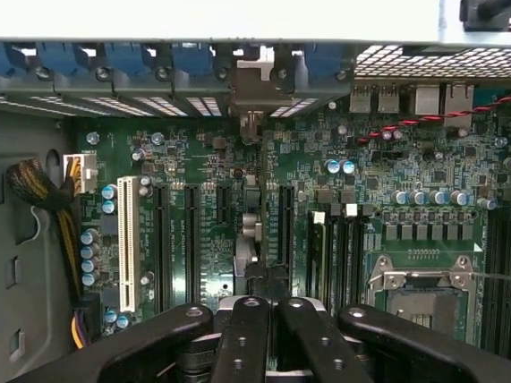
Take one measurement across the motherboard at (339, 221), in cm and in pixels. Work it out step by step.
Real size ≈ 27.5 cm
Edge pixels: (81, 215), (490, 225)
Size in the image = sqrt((490 - 81)^2 + (225 - 215)^2) = 409 px
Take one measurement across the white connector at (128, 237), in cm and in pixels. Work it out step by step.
Real size ≈ 8.5 cm
Edge pixels: (127, 176), (130, 310)
Size in the image = sqrt((130 - 127)^2 + (310 - 176)^2) = 134 px
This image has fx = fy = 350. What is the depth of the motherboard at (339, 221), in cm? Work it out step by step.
Depth = focal length * real size / size in the image = 350 * 27.5 / 409 = 23.5 cm
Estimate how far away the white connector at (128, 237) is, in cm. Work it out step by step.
Depth = focal length * real size / size in the image = 350 * 8.5 / 134 = 22.2 cm
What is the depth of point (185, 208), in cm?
23.1
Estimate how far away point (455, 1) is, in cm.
8.1
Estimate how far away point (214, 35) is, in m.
0.079
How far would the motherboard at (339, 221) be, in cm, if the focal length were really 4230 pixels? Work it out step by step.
Depth = focal length * real size / size in the image = 4230 * 27.5 / 409 = 284.4 cm
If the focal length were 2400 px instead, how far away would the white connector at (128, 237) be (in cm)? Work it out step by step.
Depth = focal length * real size / size in the image = 2400 * 8.5 / 134 = 152.2 cm
